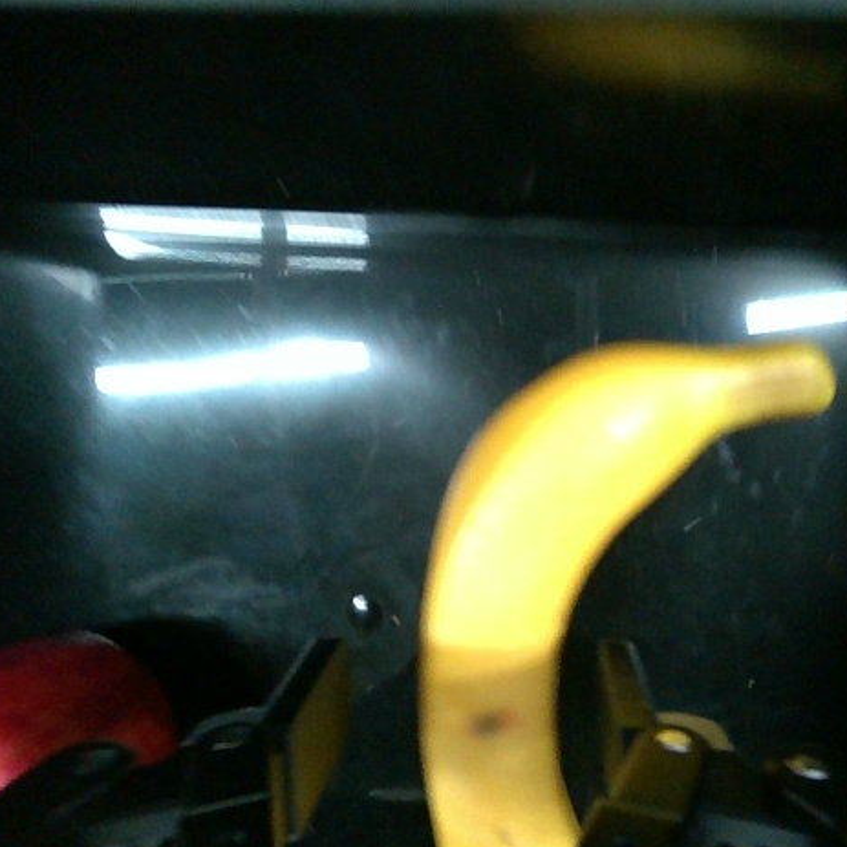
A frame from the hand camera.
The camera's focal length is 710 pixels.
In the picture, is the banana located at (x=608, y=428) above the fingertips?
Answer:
yes
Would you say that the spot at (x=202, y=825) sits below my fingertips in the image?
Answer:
yes
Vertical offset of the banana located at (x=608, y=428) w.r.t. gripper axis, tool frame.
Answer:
2.5 inches up
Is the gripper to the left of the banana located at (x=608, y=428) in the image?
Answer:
yes
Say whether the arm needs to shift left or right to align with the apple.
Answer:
left
